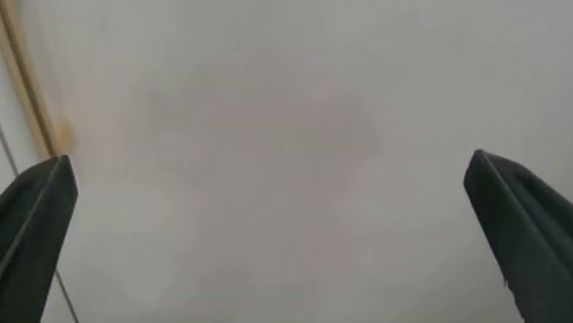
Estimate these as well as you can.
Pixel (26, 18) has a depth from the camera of 24.1 centimeters.
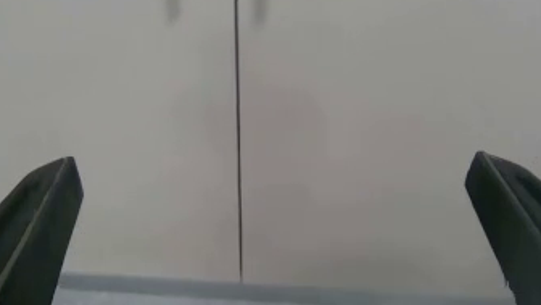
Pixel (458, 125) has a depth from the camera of 60.1 centimeters.
